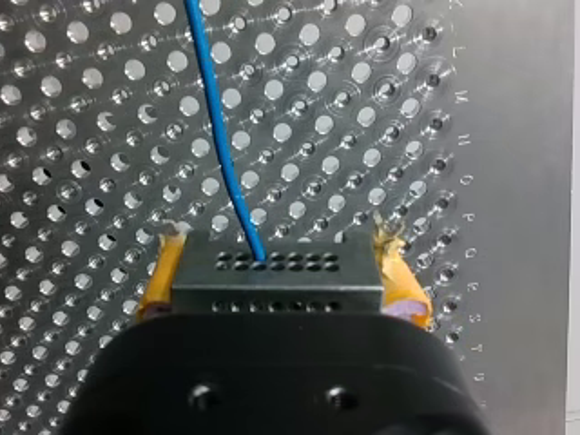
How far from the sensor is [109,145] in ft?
0.86

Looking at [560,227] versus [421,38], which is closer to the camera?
[421,38]

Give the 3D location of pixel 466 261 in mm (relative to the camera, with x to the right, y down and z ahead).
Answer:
(102, 26, 316)

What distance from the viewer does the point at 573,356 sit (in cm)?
35.3

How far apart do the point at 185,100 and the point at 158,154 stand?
3.2cm

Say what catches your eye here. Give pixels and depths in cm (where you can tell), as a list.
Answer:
- perforated table [2, 136]: 26.1 cm
- dark grey connector [274, 272]

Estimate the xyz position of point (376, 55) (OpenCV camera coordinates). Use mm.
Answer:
(39, -73, 250)

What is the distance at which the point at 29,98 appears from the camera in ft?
0.83

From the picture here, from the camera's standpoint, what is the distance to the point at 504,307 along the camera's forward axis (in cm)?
32.8

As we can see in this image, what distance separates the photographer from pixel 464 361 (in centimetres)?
34.4

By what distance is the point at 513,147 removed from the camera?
0.952 ft

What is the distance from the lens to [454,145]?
283mm

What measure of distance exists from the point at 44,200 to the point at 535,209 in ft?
0.85

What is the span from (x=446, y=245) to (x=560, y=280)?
0.07m

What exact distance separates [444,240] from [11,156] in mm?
231

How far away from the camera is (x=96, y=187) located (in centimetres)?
27.2
